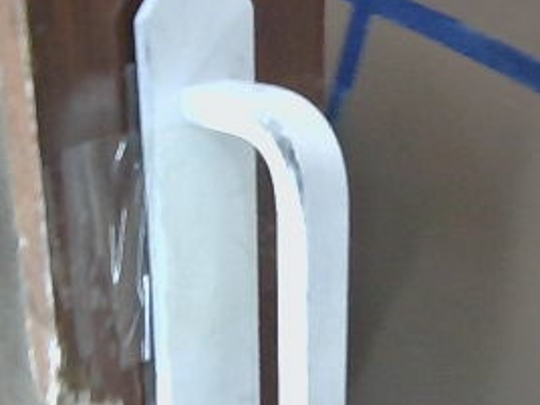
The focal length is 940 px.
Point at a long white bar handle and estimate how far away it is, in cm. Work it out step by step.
Location: (196, 87)
Edges: (154, 350), (346, 339)
Apparent size = √((346 - 154)² + (350 - 339)²) = 192 px
True size ≈ 3.7 cm
Depth = focal length · true size / apparent size = 940 · 3.7 / 192 = 18.1 cm
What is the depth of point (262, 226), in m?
0.194
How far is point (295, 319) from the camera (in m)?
0.172
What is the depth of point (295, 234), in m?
0.167
